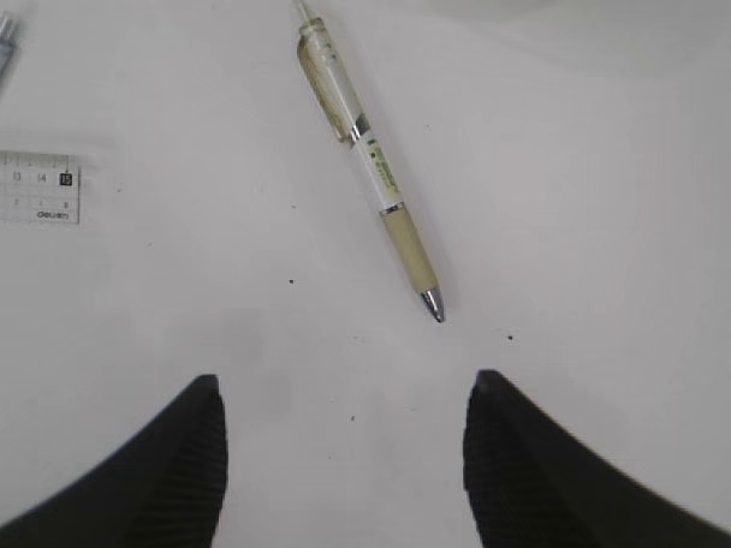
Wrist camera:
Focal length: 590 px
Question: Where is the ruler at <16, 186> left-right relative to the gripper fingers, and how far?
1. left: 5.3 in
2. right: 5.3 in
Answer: 1

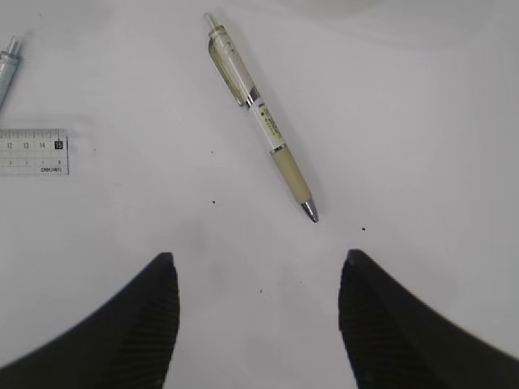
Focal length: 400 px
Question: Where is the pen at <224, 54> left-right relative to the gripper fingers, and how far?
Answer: left: 0.7 in

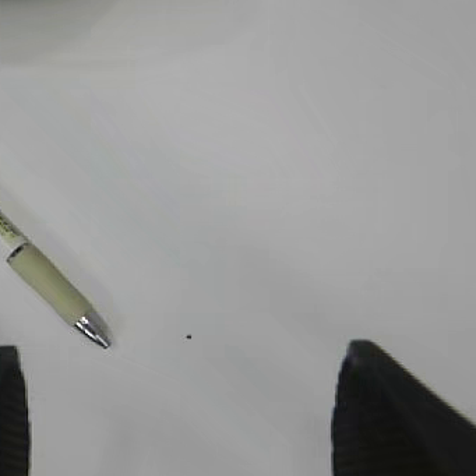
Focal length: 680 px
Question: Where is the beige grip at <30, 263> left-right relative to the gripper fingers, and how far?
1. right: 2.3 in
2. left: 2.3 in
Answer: 2

